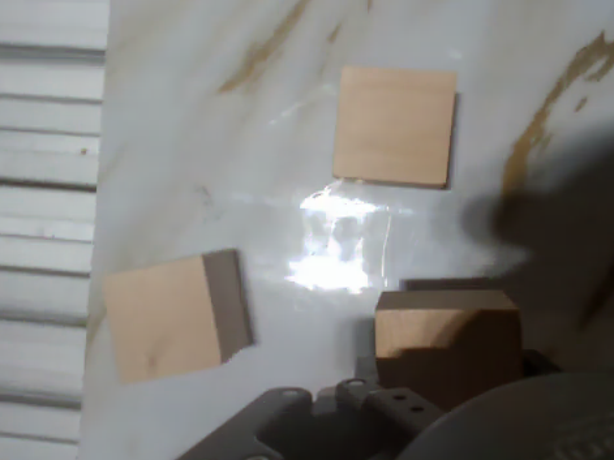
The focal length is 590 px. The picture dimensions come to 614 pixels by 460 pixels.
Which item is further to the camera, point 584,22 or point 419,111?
point 584,22

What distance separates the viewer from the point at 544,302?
0.275 meters

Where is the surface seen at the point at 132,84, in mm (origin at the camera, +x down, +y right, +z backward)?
(-73, -87, -301)

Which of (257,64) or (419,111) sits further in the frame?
(257,64)

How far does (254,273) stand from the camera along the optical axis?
0.292m

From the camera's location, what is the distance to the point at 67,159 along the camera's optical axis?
0.308 m

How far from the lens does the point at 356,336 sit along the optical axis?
286 mm

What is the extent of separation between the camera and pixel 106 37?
303mm

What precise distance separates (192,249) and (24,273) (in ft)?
0.292

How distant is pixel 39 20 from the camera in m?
0.308

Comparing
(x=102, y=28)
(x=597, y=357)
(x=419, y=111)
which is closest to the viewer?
(x=419, y=111)

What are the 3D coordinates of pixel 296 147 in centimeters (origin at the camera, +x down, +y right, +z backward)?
(-4.0, -0.5, -28.9)

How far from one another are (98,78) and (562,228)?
0.785 feet

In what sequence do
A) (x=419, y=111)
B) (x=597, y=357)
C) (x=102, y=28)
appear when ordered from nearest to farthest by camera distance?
1. (x=419, y=111)
2. (x=597, y=357)
3. (x=102, y=28)

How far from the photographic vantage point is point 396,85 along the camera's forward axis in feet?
0.780

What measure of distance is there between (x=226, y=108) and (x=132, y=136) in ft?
0.162

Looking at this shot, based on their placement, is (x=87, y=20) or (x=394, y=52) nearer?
(x=394, y=52)

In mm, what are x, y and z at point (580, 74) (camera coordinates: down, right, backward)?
(-73, 129, -272)

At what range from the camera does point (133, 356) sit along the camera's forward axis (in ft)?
0.818

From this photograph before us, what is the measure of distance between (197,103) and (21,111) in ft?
0.301

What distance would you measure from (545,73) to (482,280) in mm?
103

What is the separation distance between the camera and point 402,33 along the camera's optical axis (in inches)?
11.16

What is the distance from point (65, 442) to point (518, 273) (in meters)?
0.241
